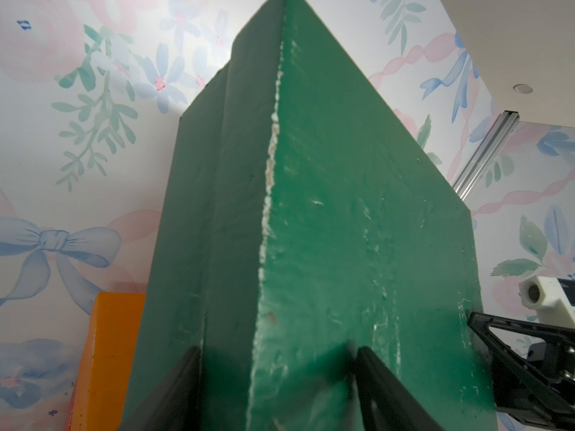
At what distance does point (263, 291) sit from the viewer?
72mm

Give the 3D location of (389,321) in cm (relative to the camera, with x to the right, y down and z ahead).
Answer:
(5.2, 5.1, 12.4)

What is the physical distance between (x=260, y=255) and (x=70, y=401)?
0.57 metres

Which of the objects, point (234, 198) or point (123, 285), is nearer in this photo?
point (234, 198)

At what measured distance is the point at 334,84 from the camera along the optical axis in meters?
0.11

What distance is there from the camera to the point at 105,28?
25.3 centimetres

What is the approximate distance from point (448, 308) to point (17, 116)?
17.74 inches

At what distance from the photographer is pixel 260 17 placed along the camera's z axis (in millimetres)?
102

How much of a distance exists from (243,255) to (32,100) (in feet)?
1.08

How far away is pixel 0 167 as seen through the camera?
258 millimetres

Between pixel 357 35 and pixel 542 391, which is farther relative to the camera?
pixel 357 35

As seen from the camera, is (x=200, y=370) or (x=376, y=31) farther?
(x=376, y=31)

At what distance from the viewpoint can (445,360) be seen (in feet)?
0.58

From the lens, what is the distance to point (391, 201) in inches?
5.75

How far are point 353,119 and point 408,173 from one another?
0.07 meters

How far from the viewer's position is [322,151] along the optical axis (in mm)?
100

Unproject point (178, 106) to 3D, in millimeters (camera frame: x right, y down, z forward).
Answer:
(-141, -132, 312)
